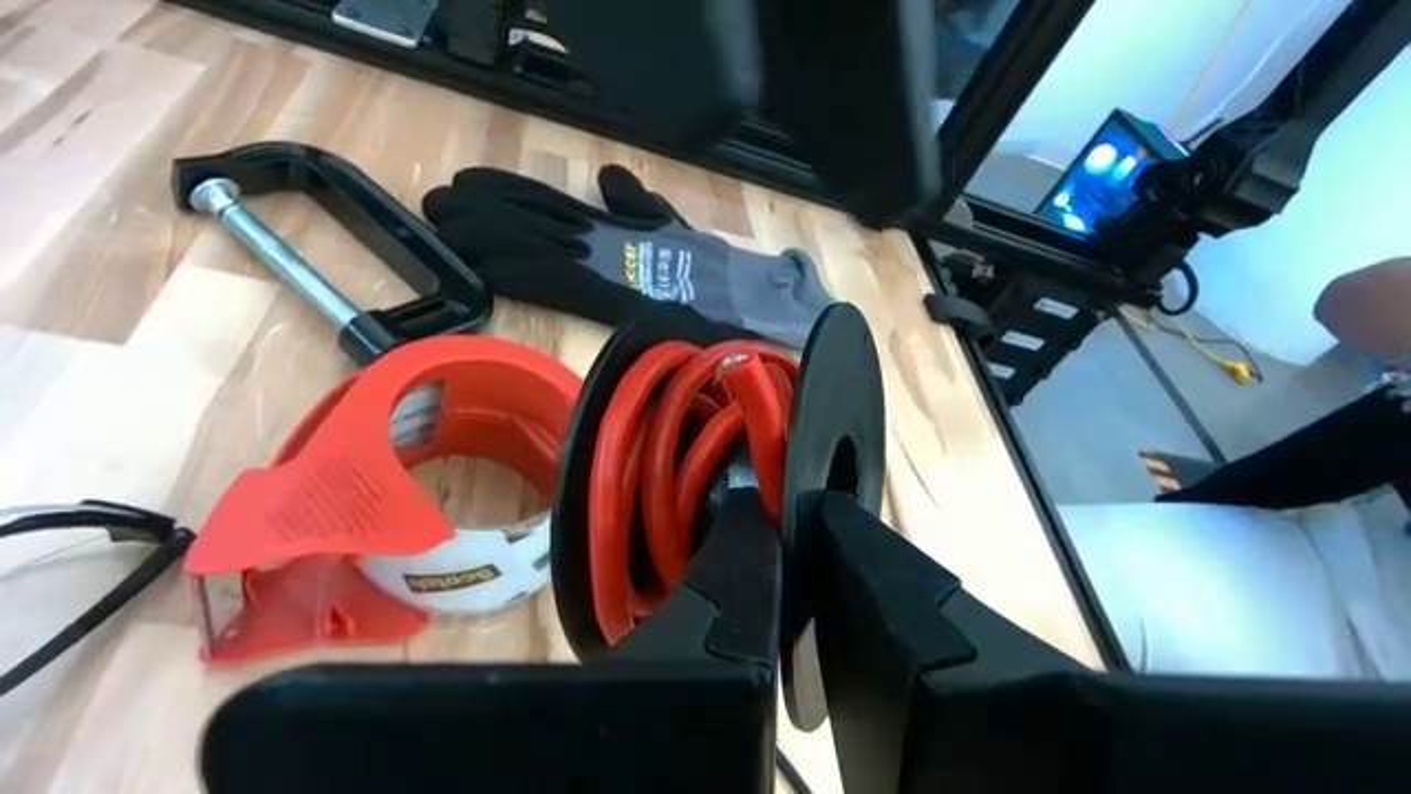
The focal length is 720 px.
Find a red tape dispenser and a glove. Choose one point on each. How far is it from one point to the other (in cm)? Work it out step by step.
Red tape dispenser: at (331, 554), depth ~ 19.2 cm
Glove: at (585, 261), depth ~ 38.2 cm
Difference in the image plane ~ 12.2 cm
Depth difference = 38.2 - 19.2 = 19.0 cm
Distance = sqrt(difference in the image plane**2 + depth difference**2) = sqrt(12.2**2 + 19.0**2) = 22.6 cm
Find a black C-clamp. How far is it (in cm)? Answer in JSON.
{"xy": [276, 166], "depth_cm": 34.8}
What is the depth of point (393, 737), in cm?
3.5
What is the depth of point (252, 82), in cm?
40.4
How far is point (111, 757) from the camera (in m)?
0.192
